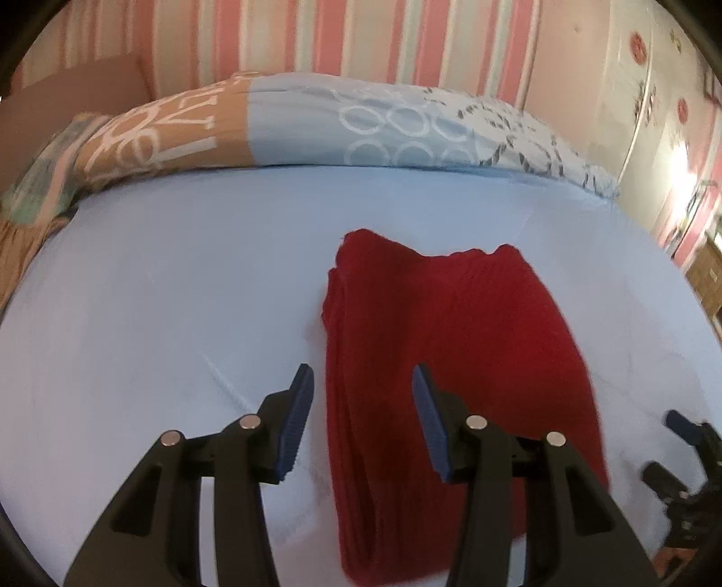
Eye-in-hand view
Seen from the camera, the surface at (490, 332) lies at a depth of 17.5cm.
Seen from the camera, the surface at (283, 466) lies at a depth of 6.2cm.
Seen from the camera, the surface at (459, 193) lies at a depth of 48.6cm.
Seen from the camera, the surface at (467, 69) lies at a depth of 106.7cm.
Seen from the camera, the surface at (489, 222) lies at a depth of 42.0cm.
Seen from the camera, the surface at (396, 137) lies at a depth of 50.0cm.
